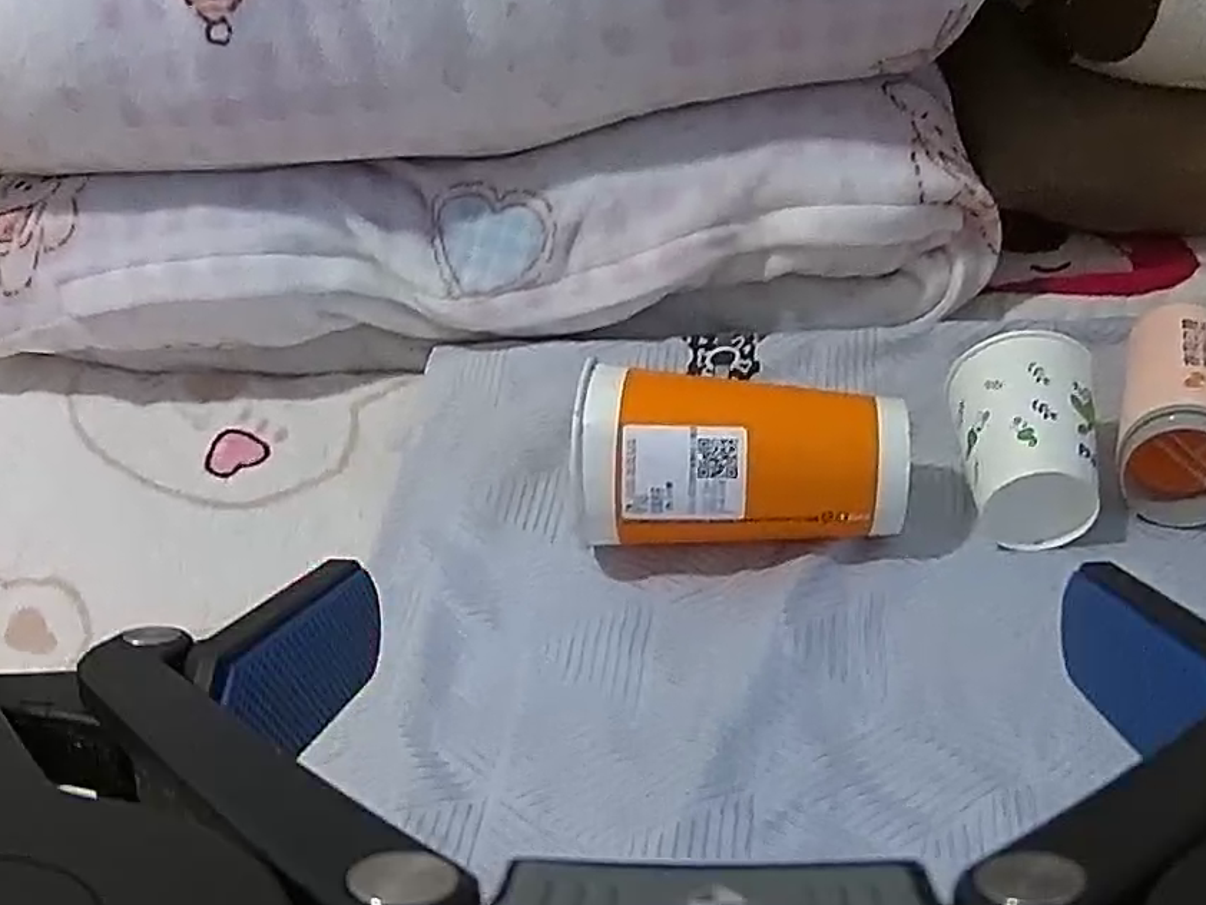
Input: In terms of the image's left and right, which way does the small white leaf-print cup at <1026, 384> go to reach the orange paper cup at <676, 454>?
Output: Left.
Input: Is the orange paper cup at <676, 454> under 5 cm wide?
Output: No.
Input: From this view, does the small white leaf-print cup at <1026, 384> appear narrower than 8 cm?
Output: Yes.
